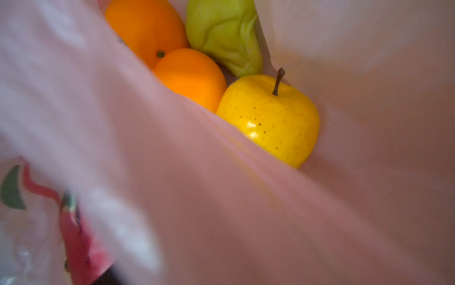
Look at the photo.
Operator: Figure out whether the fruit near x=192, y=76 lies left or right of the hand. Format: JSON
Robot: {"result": "left"}
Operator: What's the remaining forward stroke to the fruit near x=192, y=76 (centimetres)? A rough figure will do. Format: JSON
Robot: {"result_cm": 7}
